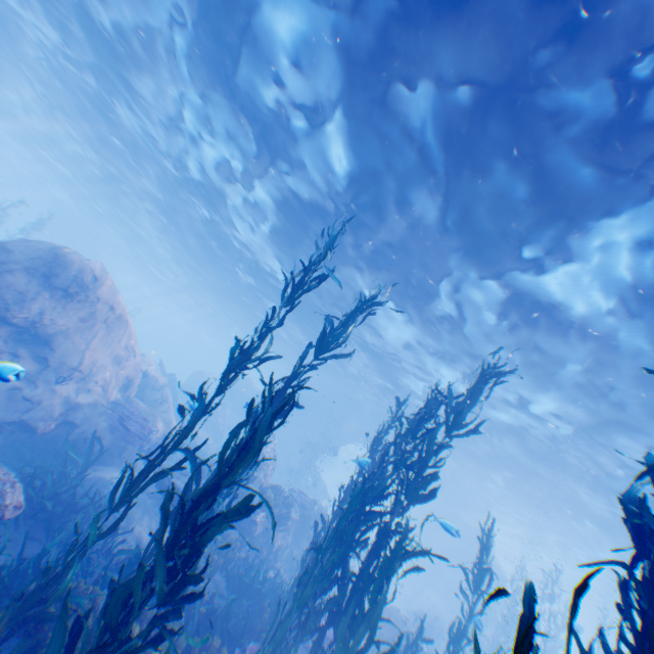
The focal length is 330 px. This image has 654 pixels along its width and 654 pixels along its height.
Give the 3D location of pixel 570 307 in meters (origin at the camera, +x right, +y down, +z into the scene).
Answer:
(7.71, -0.63, 10.34)

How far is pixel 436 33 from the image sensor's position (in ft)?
23.3

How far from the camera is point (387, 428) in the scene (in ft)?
32.2

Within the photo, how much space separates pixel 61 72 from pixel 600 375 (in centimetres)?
2947

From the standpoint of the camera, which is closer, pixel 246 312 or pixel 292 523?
pixel 292 523

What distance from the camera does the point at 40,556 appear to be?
5.72 metres

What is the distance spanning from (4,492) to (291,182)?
41.4 ft

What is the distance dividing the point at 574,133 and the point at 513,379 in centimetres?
1084

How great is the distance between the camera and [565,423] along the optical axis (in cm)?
1523

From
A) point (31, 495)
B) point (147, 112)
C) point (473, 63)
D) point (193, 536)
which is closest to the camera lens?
point (193, 536)

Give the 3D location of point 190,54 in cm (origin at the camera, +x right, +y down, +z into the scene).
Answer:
(-484, -966, 1159)

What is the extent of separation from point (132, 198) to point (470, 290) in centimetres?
2718

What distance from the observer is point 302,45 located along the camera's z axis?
355 inches

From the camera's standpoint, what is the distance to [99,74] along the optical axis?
15820mm

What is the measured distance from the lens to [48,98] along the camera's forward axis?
21.4 metres

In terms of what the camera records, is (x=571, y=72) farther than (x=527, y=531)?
No

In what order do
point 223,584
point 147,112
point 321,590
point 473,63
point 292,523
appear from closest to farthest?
point 321,590, point 473,63, point 223,584, point 292,523, point 147,112

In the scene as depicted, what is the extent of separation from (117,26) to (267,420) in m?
17.1

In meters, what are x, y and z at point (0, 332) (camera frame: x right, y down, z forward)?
(-10.27, 0.18, 10.29)

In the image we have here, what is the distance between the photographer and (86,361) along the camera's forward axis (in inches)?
480

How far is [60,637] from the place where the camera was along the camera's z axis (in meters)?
3.25

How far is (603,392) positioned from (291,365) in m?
29.6

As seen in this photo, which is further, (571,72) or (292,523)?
(292,523)
